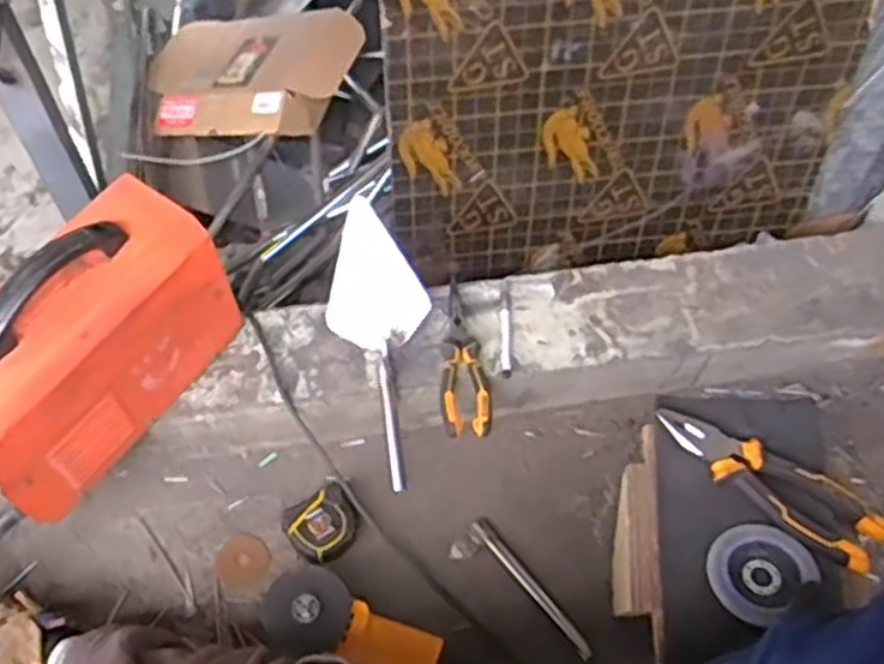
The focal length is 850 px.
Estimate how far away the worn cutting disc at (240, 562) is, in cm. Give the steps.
Endpoints: (214, 562), (273, 562)
Real size: about 7.0 cm
Size in the image = 273 - 214 = 59 px
Distance from the camera = focal length * real size / size in the image = 850 * 7.0 / 59 = 100.8 cm
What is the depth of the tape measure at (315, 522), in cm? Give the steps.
Endpoints: (291, 545), (353, 505)
Real size: about 8.7 cm
Size in the image = sqrt((353 - 291)^2 + (545 - 505)^2) = 74 px
Distance from the camera = focal length * real size / size in the image = 850 * 8.7 / 74 = 99.9 cm
